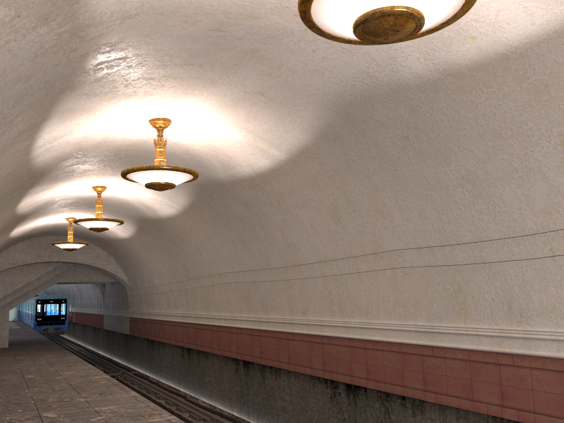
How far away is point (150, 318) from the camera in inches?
740

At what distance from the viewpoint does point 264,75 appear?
19.6 ft

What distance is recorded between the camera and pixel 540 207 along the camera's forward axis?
5219 millimetres

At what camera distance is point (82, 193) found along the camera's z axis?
484 inches

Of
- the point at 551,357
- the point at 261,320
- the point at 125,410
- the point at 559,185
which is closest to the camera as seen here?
the point at 559,185

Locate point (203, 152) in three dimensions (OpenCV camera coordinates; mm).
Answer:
(-1218, -913, 8727)

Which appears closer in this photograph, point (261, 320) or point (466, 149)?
point (466, 149)

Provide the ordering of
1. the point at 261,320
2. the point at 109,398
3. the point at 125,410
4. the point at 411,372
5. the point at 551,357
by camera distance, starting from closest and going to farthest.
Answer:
the point at 551,357 < the point at 411,372 < the point at 125,410 < the point at 109,398 < the point at 261,320

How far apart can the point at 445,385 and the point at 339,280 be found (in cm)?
243

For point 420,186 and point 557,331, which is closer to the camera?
point 557,331

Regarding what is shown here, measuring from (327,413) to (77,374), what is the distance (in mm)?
6462

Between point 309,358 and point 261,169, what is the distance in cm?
335

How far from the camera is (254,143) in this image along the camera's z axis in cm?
780

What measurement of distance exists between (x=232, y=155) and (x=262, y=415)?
5644 millimetres

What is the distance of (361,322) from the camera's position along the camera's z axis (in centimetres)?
808

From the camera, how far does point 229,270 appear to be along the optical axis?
481 inches

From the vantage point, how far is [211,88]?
6.40 metres

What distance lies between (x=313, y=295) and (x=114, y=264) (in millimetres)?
13526

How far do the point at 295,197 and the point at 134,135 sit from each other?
253cm

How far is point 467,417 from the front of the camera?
20.9 feet

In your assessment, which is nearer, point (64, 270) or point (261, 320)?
point (261, 320)

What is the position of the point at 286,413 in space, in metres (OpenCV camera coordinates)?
(0.08, 3.74, 10.27)

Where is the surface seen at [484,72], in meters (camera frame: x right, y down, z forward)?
(1.72, -1.18, 4.76)
